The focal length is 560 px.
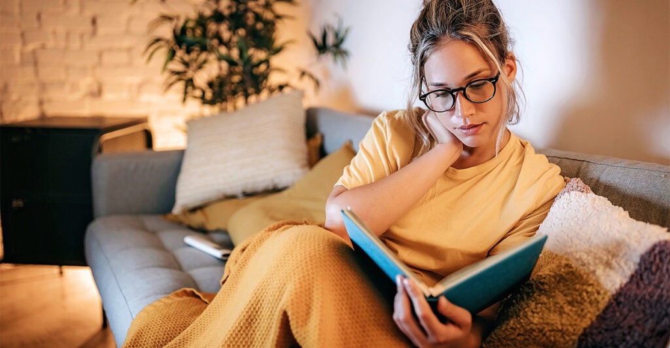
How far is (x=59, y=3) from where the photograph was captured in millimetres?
3115

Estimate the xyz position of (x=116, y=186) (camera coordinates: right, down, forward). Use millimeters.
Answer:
(-894, 49, 2271)

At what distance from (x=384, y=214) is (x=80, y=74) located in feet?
8.85

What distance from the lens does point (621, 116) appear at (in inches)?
50.3

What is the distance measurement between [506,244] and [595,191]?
227 millimetres

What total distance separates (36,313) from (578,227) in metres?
2.19

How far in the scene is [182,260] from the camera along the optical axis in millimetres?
1788

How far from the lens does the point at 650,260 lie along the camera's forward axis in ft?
2.63

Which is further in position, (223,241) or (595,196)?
(223,241)

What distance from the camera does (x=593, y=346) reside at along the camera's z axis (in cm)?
80

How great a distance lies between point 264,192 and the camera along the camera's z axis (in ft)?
7.17

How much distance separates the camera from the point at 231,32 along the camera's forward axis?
2910 mm

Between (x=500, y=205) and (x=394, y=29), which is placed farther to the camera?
(x=394, y=29)

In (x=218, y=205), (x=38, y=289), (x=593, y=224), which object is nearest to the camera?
(x=593, y=224)

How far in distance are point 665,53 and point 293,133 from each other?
1378 mm

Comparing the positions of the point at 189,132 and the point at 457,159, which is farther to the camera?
the point at 189,132

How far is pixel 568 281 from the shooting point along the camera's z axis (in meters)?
0.86

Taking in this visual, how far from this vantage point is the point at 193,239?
193cm

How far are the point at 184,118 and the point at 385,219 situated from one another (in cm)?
259

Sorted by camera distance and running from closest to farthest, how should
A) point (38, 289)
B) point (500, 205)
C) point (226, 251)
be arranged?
1. point (500, 205)
2. point (226, 251)
3. point (38, 289)

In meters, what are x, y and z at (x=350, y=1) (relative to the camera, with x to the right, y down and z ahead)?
(0.07, -0.81, 2.62)

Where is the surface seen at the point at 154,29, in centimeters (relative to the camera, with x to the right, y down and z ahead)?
(-107, -85, 328)

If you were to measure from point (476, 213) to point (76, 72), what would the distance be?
9.19 feet
